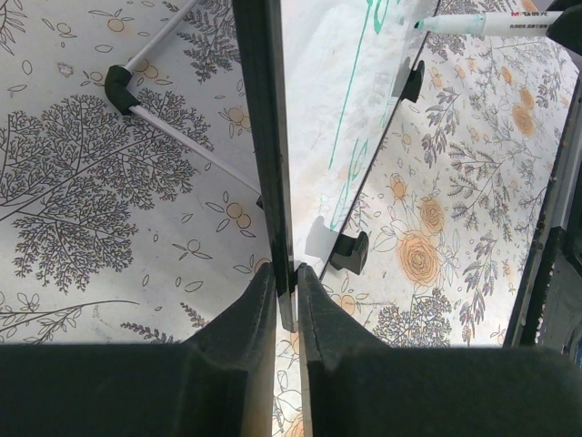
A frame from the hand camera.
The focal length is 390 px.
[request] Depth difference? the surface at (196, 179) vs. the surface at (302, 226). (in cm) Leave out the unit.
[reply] 8.7
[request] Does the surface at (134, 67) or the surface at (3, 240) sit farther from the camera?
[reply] surface at (134, 67)
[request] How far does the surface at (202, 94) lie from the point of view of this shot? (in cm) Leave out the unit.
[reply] 22.9
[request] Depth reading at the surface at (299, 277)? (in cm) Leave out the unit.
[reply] 13.1
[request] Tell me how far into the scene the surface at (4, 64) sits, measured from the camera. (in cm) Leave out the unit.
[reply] 18.0
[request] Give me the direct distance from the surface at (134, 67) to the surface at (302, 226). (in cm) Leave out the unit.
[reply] 14.8
